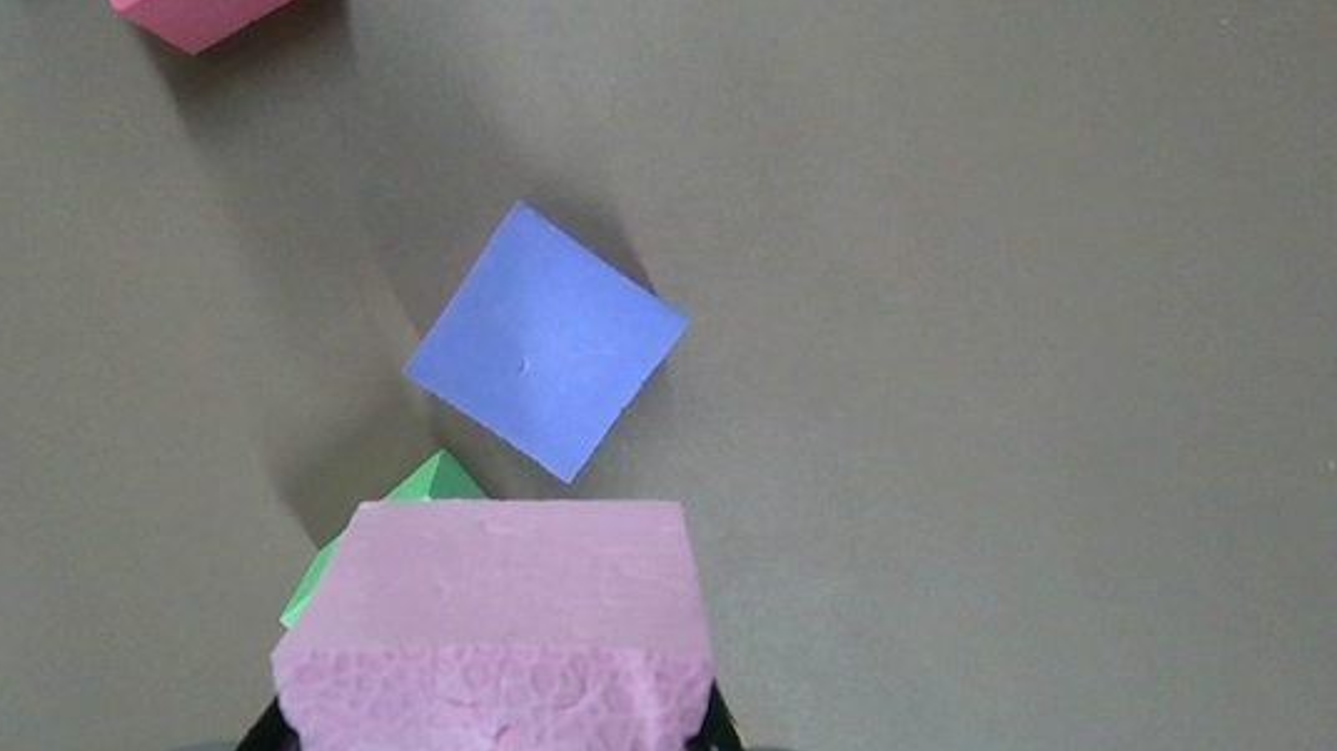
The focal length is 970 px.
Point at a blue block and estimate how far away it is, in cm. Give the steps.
Location: (545, 345)
Endpoints: (489, 431), (603, 261)
Apparent size = sqrt((603 - 489)^2 + (431 - 261)^2) = 205 px
True size ≈ 5.9 cm
Distance = focal length * true size / apparent size = 970 * 5.9 / 205 = 27.9 cm
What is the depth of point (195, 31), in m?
0.299
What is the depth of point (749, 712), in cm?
36.5
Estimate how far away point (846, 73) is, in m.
0.330
